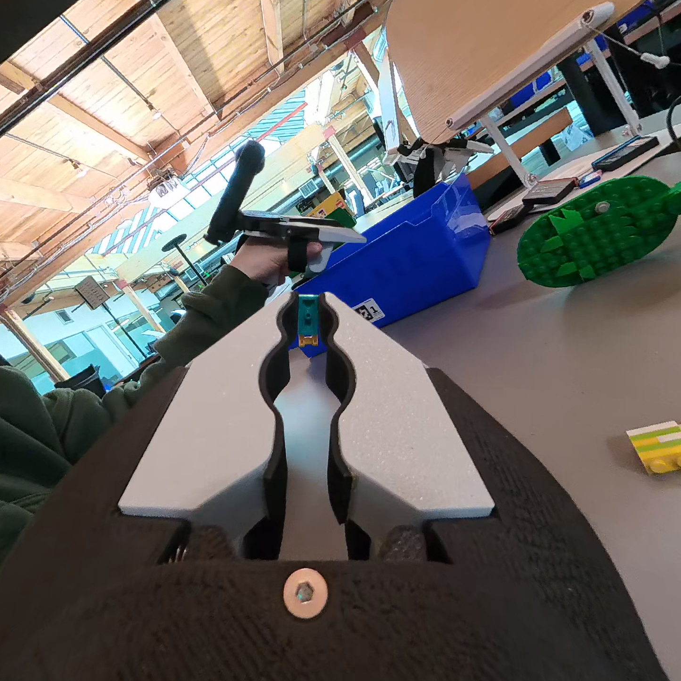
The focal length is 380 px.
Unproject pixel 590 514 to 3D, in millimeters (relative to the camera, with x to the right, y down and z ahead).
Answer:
(94, 66, 157)

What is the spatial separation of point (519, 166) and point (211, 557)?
2.295 feet

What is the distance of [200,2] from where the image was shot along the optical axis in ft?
12.152

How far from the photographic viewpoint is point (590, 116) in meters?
0.709

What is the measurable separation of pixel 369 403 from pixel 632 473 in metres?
0.136

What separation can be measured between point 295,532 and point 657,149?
0.549 m

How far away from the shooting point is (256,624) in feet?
0.156

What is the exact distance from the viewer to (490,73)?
20.79 inches

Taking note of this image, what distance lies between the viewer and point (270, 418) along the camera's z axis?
8.1 cm

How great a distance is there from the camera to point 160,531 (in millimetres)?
60

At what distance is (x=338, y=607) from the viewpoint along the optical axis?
0.050 metres

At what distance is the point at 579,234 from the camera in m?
0.280

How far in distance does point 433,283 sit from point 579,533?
39.0cm

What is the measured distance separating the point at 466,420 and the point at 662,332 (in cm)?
19.5

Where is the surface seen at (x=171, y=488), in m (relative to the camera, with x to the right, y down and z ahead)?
(-0.030, 0.026, 0.066)

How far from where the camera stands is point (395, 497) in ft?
0.222

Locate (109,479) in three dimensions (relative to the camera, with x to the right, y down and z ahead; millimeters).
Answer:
(-43, 25, 66)
